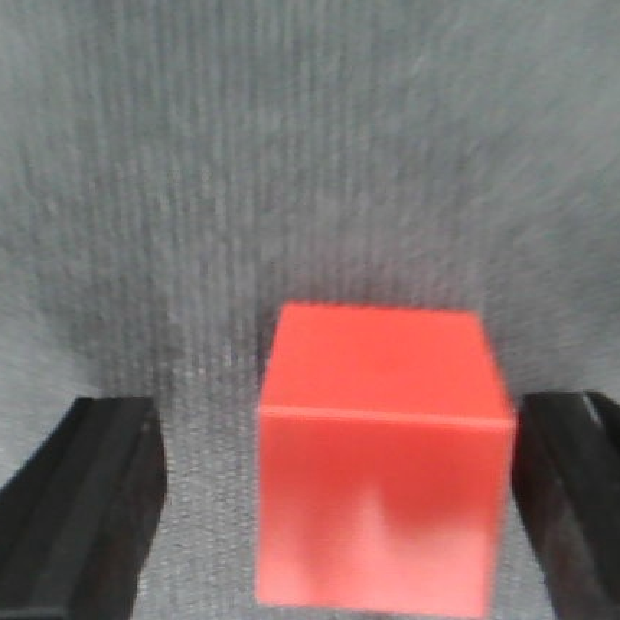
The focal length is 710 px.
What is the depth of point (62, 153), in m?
0.113
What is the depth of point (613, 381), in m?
0.122
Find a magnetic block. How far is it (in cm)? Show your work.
Pixel: (388, 414)
Opposite edges: (260, 451), (509, 467)
Size in pixels = √((509 − 260)² + (467 − 451)²) = 250 px
Real size ≈ 3.1 cm
Depth = focal length × real size / size in pixels = 710 × 3.1 / 250 = 8.8 cm
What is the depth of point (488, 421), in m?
0.088
